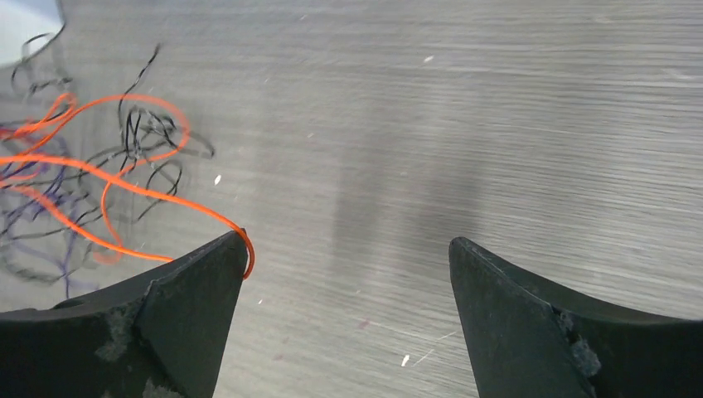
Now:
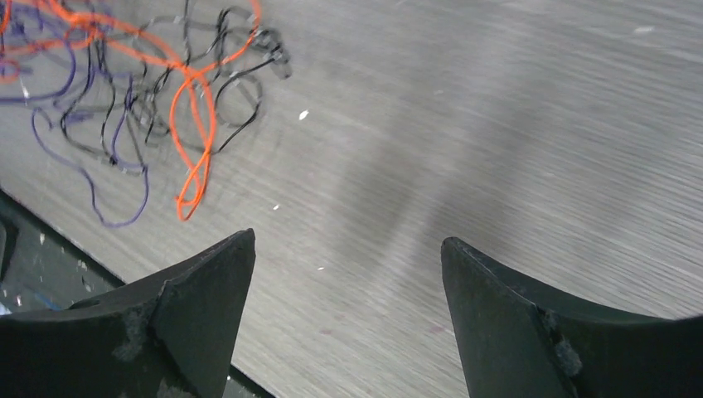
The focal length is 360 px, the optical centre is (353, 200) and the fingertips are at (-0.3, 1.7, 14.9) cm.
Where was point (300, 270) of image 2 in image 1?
[243, 309]
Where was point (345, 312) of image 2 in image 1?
[289, 334]
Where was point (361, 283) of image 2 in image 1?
[295, 303]
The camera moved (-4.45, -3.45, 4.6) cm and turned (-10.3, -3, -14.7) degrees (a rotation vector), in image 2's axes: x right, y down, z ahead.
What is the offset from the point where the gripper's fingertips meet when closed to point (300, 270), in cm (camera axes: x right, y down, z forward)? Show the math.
Match in image 1: (243, 309)
Lens distortion: small
Without the rotation = (243, 309) rotated by (10.3, 3, 14.7) degrees = (251, 214)
Parallax in y = 214 - 270 = -56 px
Pixels from centre = 214 - 200 = 14 px
Depth = (focal length · move down - pixels from centre · move ahead) / parallax = (360 · (-3.45) - 14 · 4.6) / (-56) = (-1242 - 64.4) / (-56) = -1306.4 / (-56) = 23.3 cm
Right of the camera = (x - centre x) · depth / focal length = (300 - 353) · 23.3 / 360 = -3.4 cm
Down from the camera = (y - centre y) · depth / focal length = (270 - 200) · 23.3 / 360 = 4.5 cm
Offset = (right, down, depth) - fingertips = (-3.4, 4.5, 23.3) - (-0.3, 1.7, 14.9) = (-3.1, 2.8, 8.4) cm
Would the fingertips close on that exact spot? no
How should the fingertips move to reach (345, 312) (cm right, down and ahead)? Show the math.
Match in image 1: (289, 334)
Lens distortion: small
Without the rotation = (289, 334) rotated by (10.3, 3, 14.7) degrees = (288, 247)
Parallax in y = 247 - 312 = -65 px
Pixels from centre = 247 - 200 = 47 px
Depth = (focal length · move down - pixels from centre · move ahead) / parallax = (360 · (-3.45) - 47 · 4.6) / (-65) = (-1242 - 216.2) / (-65) = -1458.2 / (-65) = 22.4 cm
Right of the camera = (x - centre x) · depth / focal length = (345 - 353) · 22.4 / 360 = -0.5 cm
Down from the camera = (y - centre y) · depth / focal length = (312 - 200) · 22.4 / 360 = 7.0 cm
Offset = (right, down, depth) - fingertips = (-0.5, 7.0, 22.4) - (-0.3, 1.7, 14.9) = (-0.2, 5.3, 7.5) cm
Would the fingertips close on that exact spot? no
